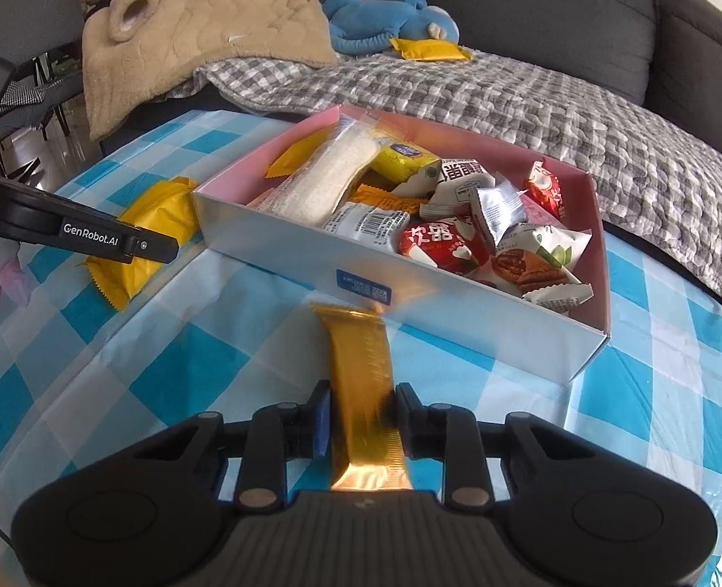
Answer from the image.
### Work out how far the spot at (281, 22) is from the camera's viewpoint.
About 20.4 inches.

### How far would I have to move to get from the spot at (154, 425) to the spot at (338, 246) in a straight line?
About 5.1 inches.

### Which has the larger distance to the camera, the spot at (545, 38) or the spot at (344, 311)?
The spot at (545, 38).

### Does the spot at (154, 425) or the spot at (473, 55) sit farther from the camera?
The spot at (473, 55).

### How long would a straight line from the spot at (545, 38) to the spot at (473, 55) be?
About 8.0 inches.

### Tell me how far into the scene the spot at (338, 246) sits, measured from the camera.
About 7.1 inches.

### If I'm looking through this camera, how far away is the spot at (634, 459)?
About 5.3 inches.

